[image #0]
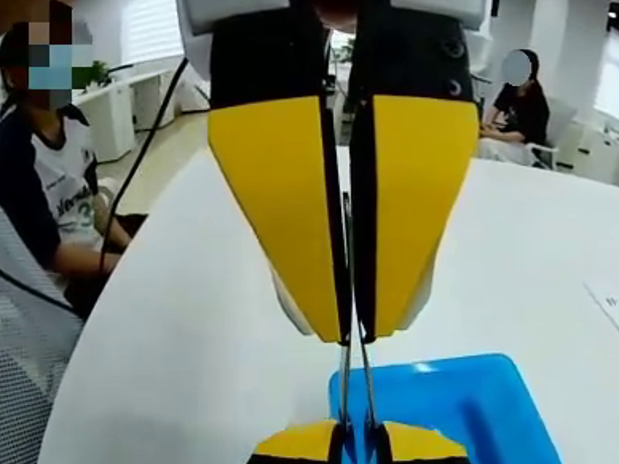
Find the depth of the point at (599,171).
Maybe 209.6 centimeters.

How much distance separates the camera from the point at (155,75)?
I'd say 335.7 centimeters.

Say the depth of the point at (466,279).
Looks like 32.9 centimeters.

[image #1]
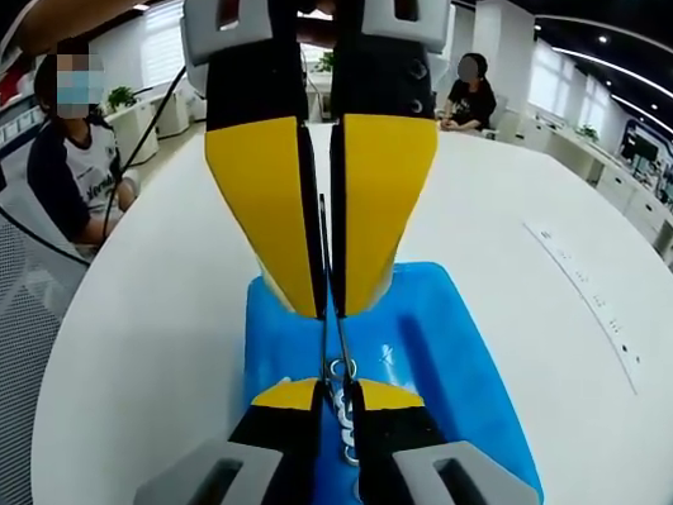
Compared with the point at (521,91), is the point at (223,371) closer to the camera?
yes

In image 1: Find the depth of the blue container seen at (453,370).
About 13.6 centimeters.

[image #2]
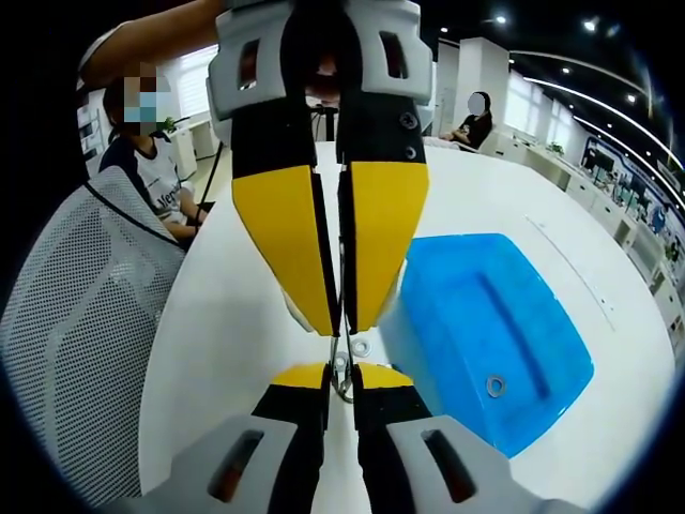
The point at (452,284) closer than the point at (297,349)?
no

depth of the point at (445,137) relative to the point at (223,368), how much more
Around 173.8 centimeters, I think.

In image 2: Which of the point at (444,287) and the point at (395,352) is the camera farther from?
Looks like the point at (444,287).

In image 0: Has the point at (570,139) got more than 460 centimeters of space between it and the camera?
no

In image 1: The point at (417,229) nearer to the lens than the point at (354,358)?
no

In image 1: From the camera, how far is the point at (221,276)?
The point at (221,276) sits about 22.0 centimeters away.

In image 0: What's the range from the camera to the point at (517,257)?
Close to 36.5 centimeters.

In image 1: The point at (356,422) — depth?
Somewhere near 7.4 centimeters.

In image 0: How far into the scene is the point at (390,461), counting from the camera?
About 7.0 centimeters.

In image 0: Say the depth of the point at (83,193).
About 68.9 centimeters from the camera.

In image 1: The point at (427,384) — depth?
About 15.0 centimeters from the camera.

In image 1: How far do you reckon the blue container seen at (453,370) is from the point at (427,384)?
Roughly 2.3 centimeters in a straight line.

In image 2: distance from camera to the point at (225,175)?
It's 245.2 centimeters away.

